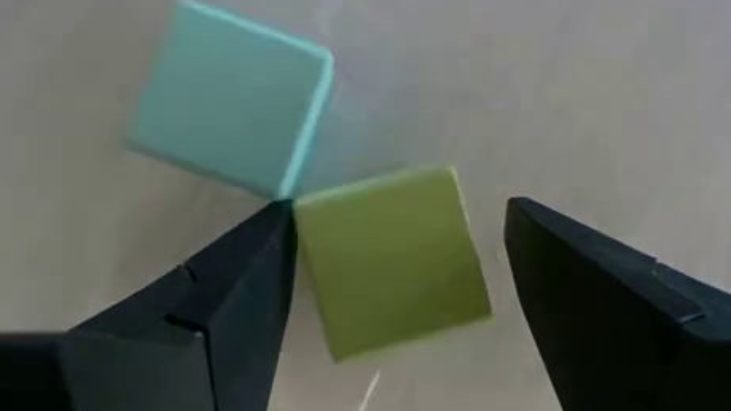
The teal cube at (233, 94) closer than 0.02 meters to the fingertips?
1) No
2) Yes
1
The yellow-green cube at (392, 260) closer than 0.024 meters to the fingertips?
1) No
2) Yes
2
